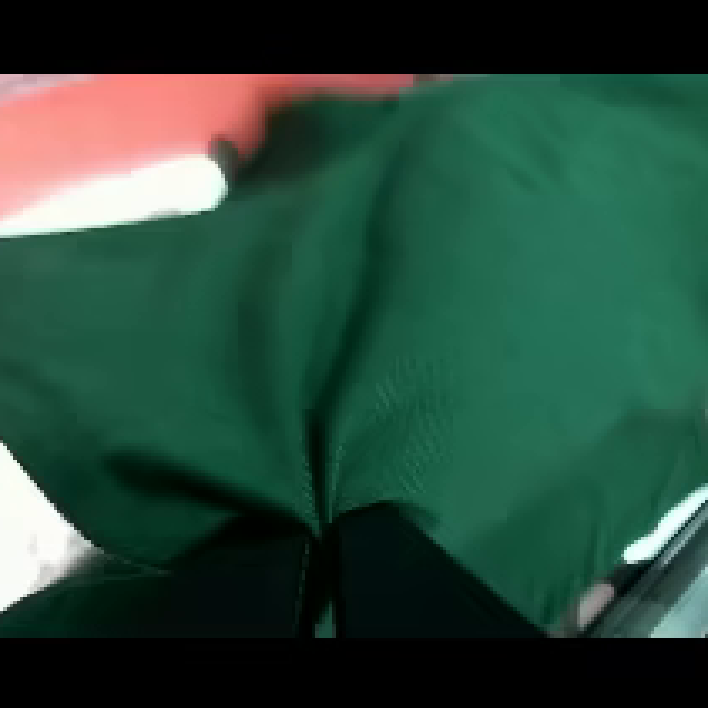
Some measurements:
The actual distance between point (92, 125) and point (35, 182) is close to 4.2 cm.
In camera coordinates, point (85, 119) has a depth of 37.8 cm.
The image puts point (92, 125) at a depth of 38.0 cm.
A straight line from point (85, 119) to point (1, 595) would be 21.9 cm long.
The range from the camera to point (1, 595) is 33.0 cm.
